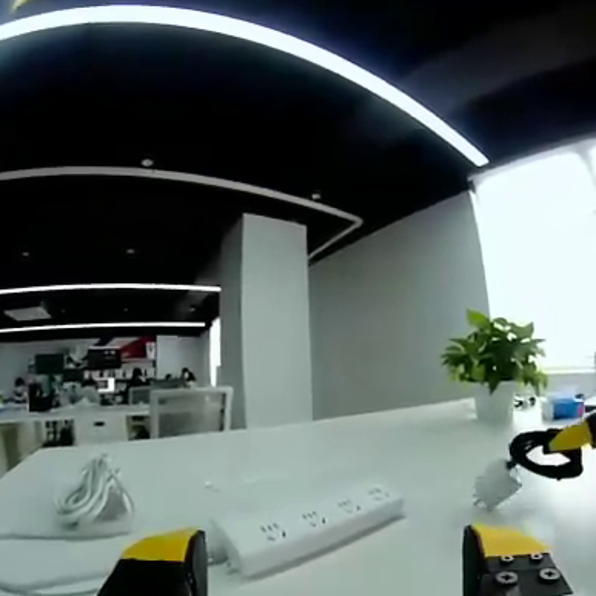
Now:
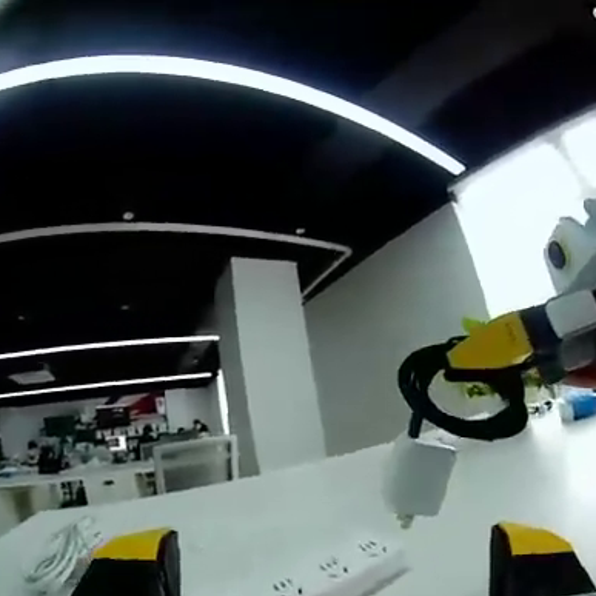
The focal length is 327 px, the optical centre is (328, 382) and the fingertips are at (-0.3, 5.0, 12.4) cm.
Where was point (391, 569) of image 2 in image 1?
[390, 513]
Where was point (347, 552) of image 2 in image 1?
[357, 494]
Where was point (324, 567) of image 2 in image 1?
[340, 504]
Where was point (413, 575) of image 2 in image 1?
[406, 521]
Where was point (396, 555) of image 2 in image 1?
[396, 502]
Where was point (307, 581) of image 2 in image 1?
[328, 514]
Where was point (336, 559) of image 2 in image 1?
[349, 499]
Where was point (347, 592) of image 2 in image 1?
[359, 526]
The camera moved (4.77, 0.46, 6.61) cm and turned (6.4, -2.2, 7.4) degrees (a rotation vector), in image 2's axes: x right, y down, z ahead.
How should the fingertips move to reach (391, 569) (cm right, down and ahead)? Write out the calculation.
In image 1: (390, 513)
Lens distortion: large, but it mostly cancels out here
Corrected for the turn = (390, 513) rotated by (-6.4, 2.2, -7.4) degrees = (427, 548)
Shift in x = 427 - 391 = 36 px
Pixels from centre = 427 - 328 = 99 px
Depth = (focal length * move right - pixels from centre * move ahead) / shift = (327 * 4.77 - 99 * 6.61) / 36 = (1559.79 - 654.39) / 36 = 905.4 / 36 = 25.1 cm
Right of the camera ~ 5.6 cm
Down from the camera ~ 16.4 cm
From the fingertips = (right, down, depth) - fingertips = (5.6, 16.4, 25.1) - (-0.3, 5.0, 12.4) = (5.9, 11.4, 12.7) cm
Between the fingers? no
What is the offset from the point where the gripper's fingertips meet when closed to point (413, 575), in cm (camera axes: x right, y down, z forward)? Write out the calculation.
In image 1: (406, 521)
Lens distortion: too large to triangulate
Estimated depth ~ 24.9 cm
Right of the camera ~ 7.6 cm
Down from the camera ~ 17.2 cm
From the fingertips = (right, down, depth) - fingertips = (7.6, 17.2, 24.9) - (-0.3, 5.0, 12.4) = (7.9, 12.2, 12.5) cm
Between the fingers? no
